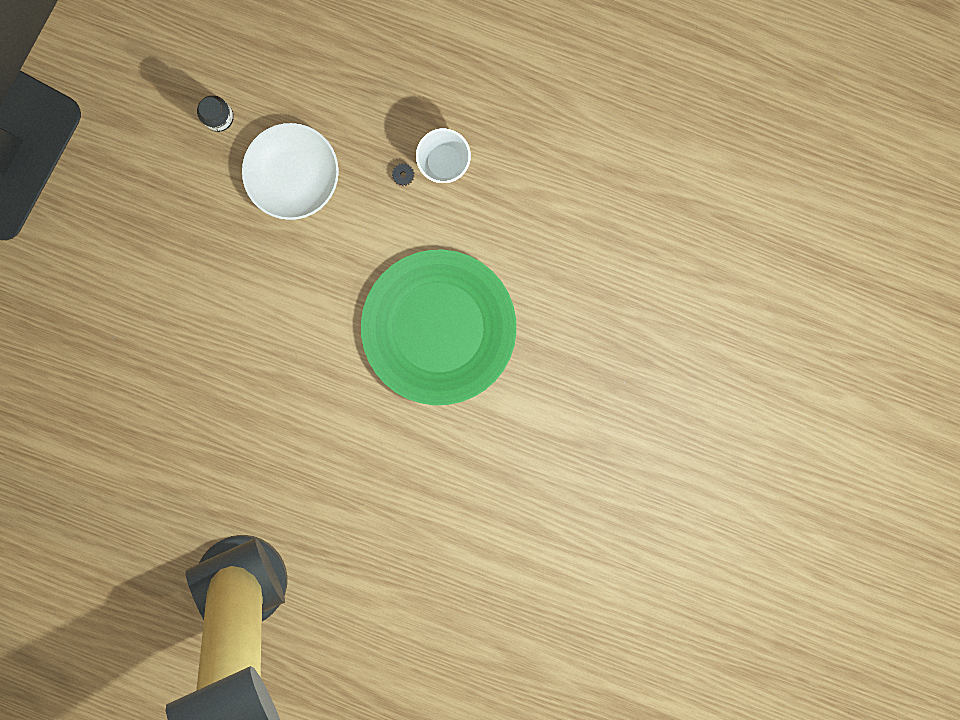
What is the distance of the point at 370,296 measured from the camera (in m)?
3.38

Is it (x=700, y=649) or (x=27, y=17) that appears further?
(x=700, y=649)

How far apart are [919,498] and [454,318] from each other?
68.7cm

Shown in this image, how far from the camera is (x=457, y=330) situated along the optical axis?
3.40 metres

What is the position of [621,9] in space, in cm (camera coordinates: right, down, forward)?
(19.5, -48.3, 340.1)

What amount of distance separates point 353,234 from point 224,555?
0.48 meters

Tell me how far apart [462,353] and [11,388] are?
2.046ft

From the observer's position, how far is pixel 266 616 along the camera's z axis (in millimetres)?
3364

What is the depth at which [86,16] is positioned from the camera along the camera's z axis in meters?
3.40

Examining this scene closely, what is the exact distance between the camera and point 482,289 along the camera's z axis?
3.39 meters

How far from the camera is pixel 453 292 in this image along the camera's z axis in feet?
11.14

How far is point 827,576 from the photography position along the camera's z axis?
3.40 m

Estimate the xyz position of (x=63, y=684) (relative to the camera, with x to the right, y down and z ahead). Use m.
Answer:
(-0.574, 0.447, 3.398)

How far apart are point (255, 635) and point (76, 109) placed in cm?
83.2

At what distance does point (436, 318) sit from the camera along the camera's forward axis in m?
3.40

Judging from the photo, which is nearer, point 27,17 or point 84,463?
point 27,17

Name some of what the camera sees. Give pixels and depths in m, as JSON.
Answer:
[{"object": "plate", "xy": [438, 327], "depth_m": 3.395}, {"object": "bowl", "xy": [290, 171], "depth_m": 3.397}]
